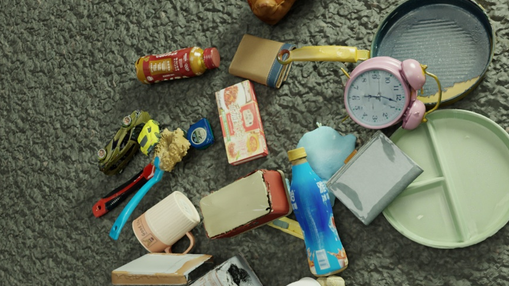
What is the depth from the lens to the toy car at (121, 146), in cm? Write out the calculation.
Opposite edges: (147, 112), (102, 172)
Actual size across the line of sight ~ 15.5 cm
Apparent size = sqrt((147 - 102)**2 + (172 - 112)**2) = 75 px
Focal length ~ 540 px
Distance = focal length * actual size / apparent size = 540 * 15.5 / 75 = 111.6 cm
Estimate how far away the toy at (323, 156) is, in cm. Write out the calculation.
Opposite edges: (315, 173), (354, 134)
Actual size across the line of sight ~ 9.7 cm
Apparent size = sqrt((354 - 315)**2 + (173 - 134)**2) = 55 px
Distance = focal length * actual size / apparent size = 540 * 9.7 / 55 = 95.2 cm
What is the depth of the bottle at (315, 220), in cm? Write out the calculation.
Opposite edges: (296, 148), (332, 274)
Actual size across the line of sight ~ 22.3 cm
Apparent size = sqrt((332 - 296)**2 + (274 - 148)**2) = 131 px
Distance = focal length * actual size / apparent size = 540 * 22.3 / 131 = 91.9 cm
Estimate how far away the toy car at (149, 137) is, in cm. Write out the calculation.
Opposite edges: (157, 121), (141, 151)
Actual size across the line of sight ~ 6.8 cm
Apparent size = sqrt((157 - 141)**2 + (151 - 121)**2) = 34 px
Distance = focal length * actual size / apparent size = 540 * 6.8 / 34 = 108.0 cm
